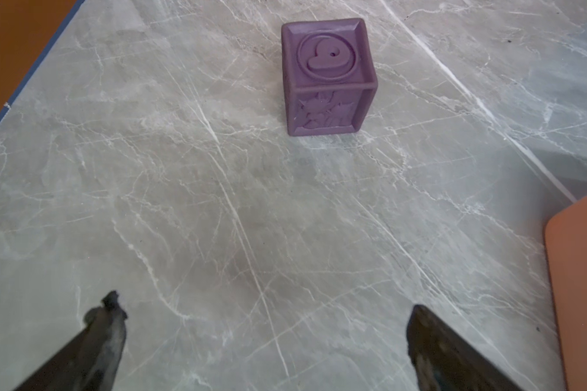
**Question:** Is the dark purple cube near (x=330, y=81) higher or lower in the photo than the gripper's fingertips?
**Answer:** higher

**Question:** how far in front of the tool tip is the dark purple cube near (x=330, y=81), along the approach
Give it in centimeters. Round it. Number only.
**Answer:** 12

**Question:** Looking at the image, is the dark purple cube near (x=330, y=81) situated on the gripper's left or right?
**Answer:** right

